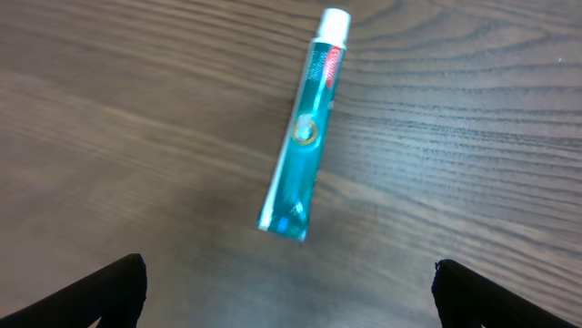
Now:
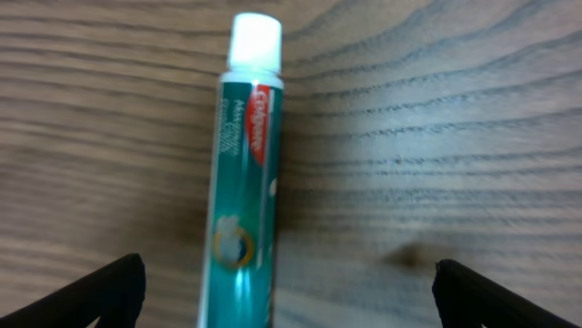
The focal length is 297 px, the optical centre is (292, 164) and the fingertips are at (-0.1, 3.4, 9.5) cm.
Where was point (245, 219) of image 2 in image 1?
[316, 116]
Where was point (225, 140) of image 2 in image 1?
[312, 72]
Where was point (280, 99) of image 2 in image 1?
[343, 57]
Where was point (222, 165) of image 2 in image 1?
[307, 85]
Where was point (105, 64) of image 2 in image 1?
[239, 25]
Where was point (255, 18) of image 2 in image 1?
[336, 11]
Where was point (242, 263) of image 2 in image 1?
[309, 141]
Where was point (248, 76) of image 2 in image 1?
[329, 41]
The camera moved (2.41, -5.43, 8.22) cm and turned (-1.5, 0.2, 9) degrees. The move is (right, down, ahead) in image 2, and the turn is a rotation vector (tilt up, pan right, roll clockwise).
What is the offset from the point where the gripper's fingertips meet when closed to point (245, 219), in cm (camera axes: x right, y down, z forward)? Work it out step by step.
Same point in image 1: (316, 116)
Lens distortion: small
With the camera's turn undone = (316, 116) rotated by (1.5, -0.2, -9) degrees = (307, 105)
Shift in y = 105 - 219 = -114 px
Pixels from centre = 105 - 164 = -59 px
Depth = (focal length * move down - pixels from centre * move ahead) / shift = (297 * (-5.43) - (-59) * 8.22) / (-114) = (-1612.71 - (-484.98)) / (-114) = -1127.73 / (-114) = 9.9 cm
Right of the camera = (x - centre x) * depth / focal length = (245 - 292) * 9.9 / 297 = -1.6 cm
Down from the camera = (y - centre y) * depth / focal length = (219 - 164) * 9.9 / 297 = 1.8 cm
Offset = (right, down, depth) - fingertips = (-1.6, 1.8, 9.9) - (-0.1, 3.4, 9.5) = (-1.5, -1.6, 0.4) cm
Between the fingers? maybe
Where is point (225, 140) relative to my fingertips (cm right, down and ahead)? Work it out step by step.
Same point in image 1: (312, 72)
Lens distortion: small
With the camera's turn undone = (312, 72) rotated by (1.5, -0.2, -9) degrees = (296, 62)
Shift in y = 62 - 140 = -78 px
Pixels from centre = 62 - 164 = -102 px
Depth = (focal length * move down - pixels from centre * move ahead) / shift = (297 * (-5.43) - (-102) * 8.22) / (-78) = (-1612.71 - (-838.44)) / (-78) = -774.27 / (-78) = 9.9 cm
Right of the camera = (x - centre x) * depth / focal length = (225 - 292) * 9.9 / 297 = -2.2 cm
Down from the camera = (y - centre y) * depth / focal length = (140 - 164) * 9.9 / 297 = -0.8 cm
Offset = (right, down, depth) - fingertips = (-2.2, -0.8, 9.9) - (-0.1, 3.4, 9.5) = (-2.1, -4.2, 0.4) cm
Between the fingers? no
